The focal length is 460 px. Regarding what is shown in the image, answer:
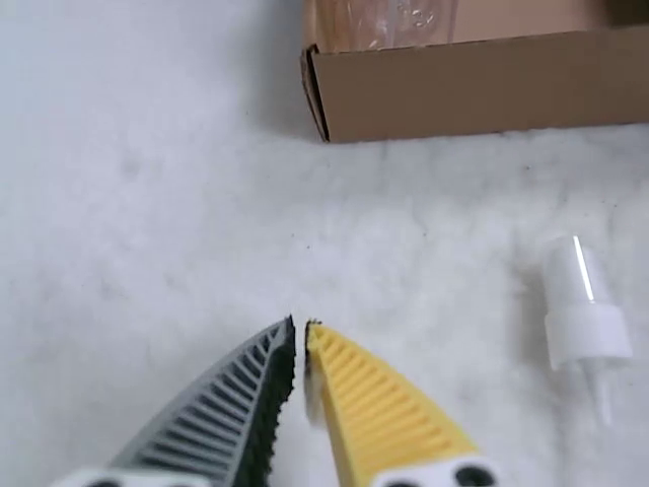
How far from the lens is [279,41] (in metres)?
0.228

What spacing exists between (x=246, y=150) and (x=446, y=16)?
114mm

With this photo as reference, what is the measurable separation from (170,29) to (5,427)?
197 mm

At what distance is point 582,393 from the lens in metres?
0.147

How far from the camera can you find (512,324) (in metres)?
0.159

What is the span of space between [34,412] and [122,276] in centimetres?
5.6

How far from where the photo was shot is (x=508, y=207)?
17.7 centimetres

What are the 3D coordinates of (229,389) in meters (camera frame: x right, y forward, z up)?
(-0.021, 0.099, -0.031)

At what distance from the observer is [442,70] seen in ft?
0.512

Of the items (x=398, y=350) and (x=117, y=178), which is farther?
(x=117, y=178)

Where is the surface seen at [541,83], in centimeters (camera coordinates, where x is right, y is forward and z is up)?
(7.6, 16.3, 5.7)

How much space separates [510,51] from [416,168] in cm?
5.6

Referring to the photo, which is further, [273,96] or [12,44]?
[12,44]

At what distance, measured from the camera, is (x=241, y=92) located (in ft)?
0.712

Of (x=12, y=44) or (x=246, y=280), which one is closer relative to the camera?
(x=246, y=280)

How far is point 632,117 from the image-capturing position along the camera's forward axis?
180mm

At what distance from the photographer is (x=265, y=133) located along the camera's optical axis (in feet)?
0.674

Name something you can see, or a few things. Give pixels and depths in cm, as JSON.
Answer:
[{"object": "box wall", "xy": [477, 85], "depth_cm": 16.3}]
